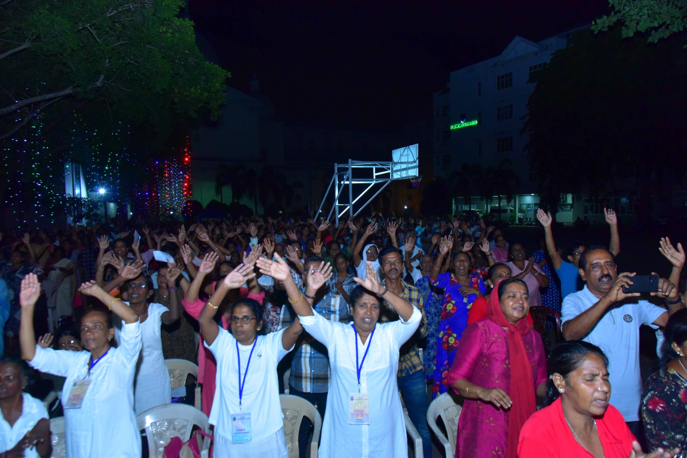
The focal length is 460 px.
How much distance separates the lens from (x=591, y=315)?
107 inches

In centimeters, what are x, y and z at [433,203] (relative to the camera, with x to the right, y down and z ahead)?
(809, -227, 4084)

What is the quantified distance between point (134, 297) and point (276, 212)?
3700 cm

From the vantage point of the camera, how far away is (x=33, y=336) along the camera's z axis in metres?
2.75

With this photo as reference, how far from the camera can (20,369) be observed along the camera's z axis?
2611mm

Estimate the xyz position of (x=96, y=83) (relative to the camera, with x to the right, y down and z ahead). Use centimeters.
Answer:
(-483, -284, 891)

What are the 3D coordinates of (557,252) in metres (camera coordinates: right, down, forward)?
(2.40, 0.26, 5.12)

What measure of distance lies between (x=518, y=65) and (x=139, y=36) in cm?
3489

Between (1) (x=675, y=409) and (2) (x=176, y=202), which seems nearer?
(1) (x=675, y=409)

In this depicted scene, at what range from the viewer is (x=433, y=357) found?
14.6ft

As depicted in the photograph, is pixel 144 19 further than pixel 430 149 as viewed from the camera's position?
No

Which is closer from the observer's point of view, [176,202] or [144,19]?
[144,19]

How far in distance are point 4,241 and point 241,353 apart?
855 centimetres

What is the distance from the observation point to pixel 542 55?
34.9 metres

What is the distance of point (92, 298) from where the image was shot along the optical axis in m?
6.55

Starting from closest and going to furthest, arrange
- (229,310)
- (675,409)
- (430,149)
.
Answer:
(675,409) → (229,310) → (430,149)

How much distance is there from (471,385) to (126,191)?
2019cm

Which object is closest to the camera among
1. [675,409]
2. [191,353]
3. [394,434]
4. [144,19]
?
[675,409]

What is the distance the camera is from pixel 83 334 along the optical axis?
2.71 metres

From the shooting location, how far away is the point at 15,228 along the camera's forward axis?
1502cm

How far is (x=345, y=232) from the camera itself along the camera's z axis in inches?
561

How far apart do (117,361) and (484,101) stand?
1625 inches

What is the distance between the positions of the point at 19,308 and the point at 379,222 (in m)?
10.3
